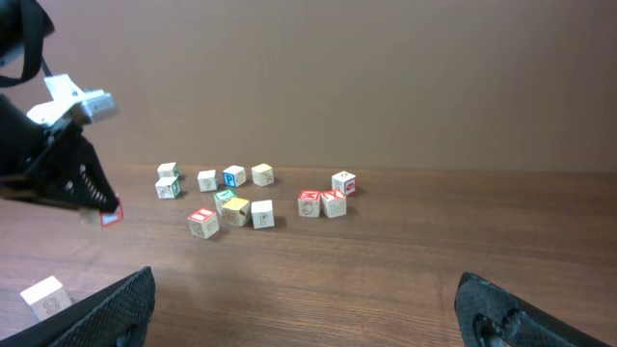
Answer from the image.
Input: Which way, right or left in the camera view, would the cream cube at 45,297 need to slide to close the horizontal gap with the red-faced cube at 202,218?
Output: Right
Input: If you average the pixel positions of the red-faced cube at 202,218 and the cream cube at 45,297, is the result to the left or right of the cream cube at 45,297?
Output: Right
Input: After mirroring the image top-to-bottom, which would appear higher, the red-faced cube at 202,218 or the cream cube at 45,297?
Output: The cream cube
